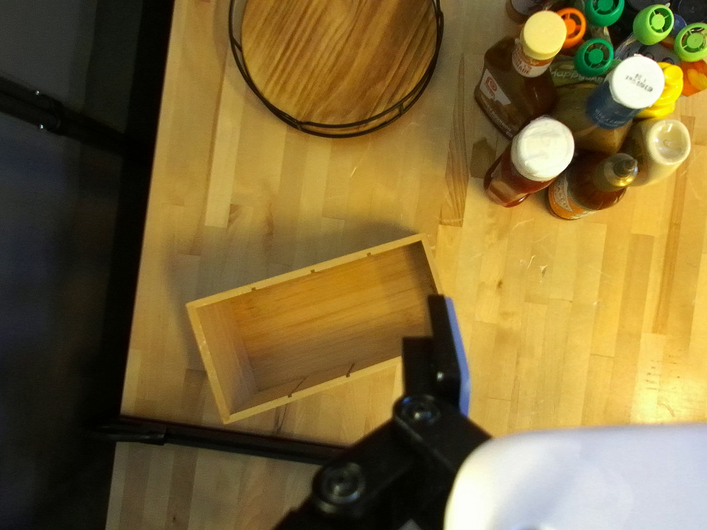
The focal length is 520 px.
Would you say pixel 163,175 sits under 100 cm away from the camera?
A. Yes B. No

A.

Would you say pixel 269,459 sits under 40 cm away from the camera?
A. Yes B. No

B.

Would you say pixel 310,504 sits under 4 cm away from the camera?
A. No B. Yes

A.

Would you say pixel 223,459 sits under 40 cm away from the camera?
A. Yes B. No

B.

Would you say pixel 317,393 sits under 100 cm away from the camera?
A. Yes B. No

A.

